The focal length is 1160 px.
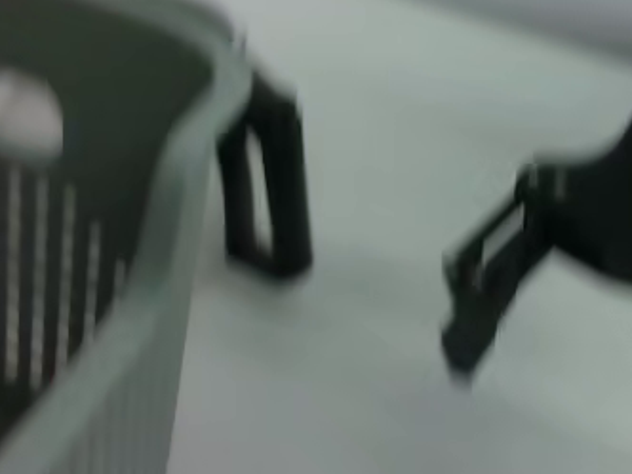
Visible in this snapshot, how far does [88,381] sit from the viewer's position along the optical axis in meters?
0.261

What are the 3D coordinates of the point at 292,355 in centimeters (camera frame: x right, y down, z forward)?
(-1.1, 5.4, 52.7)

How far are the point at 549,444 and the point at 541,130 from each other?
1.015ft

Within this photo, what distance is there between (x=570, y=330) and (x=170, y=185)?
343mm

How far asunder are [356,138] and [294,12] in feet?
0.608

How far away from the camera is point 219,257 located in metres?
0.581

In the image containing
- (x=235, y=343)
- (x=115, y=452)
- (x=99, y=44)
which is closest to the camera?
(x=115, y=452)

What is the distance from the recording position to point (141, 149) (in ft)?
1.194

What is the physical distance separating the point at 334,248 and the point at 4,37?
273 millimetres

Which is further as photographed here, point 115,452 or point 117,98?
point 117,98

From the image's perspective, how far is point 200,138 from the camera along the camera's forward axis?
289mm

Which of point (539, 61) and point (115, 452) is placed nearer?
point (115, 452)

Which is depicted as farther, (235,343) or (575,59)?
(575,59)

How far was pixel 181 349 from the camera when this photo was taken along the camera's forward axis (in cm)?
34.9

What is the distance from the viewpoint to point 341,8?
0.882 metres

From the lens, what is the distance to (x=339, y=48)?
2.682 ft

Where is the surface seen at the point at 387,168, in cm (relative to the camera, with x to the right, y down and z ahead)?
(4.2, -4.1, 68.7)

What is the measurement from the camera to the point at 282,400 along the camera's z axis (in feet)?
1.643

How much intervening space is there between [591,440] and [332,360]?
0.122 metres

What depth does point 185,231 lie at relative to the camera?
0.292 meters

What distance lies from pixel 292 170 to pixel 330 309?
0.300 ft

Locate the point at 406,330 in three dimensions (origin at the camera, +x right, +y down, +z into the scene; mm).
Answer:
(44, 45, 556)

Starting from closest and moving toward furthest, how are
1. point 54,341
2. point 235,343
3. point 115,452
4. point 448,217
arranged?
point 115,452
point 54,341
point 235,343
point 448,217
